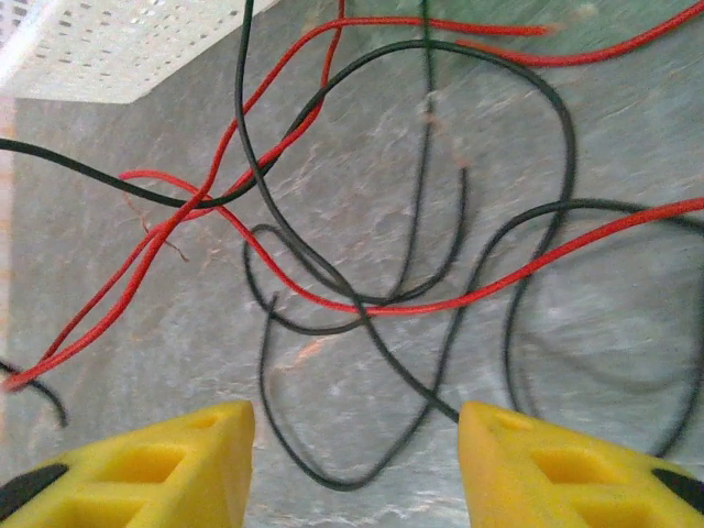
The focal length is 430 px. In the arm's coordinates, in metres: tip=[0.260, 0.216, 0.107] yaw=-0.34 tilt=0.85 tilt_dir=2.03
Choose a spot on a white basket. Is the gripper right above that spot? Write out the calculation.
White basket: at (69, 50)
Where the gripper would land: (508, 370)
Error right in the picture ≈ -0.204 m
Error up in the picture ≈ 0.166 m
Picture right, in the arm's axes = (cos(yaw), sin(yaw)) = (cos(-0.34), sin(-0.34)) = (0.943, -0.333)
Picture up, in the arm's axes = (-sin(yaw), cos(yaw)) = (0.333, 0.943)
Move = error right × picture right + error up × picture up = -0.204 × (0.943, -0.333) + 0.166 × (0.333, 0.943) = (-0.137, 0.224) m
Goal = tip + move = (0.260, 0.216) + (-0.137, 0.224) = (0.123, 0.440) m
Length of the move = √((-0.137)² + 0.224²) = 0.263 m
Lined up (within 0.02 m)? 0.263 ≥ 0.02, so no
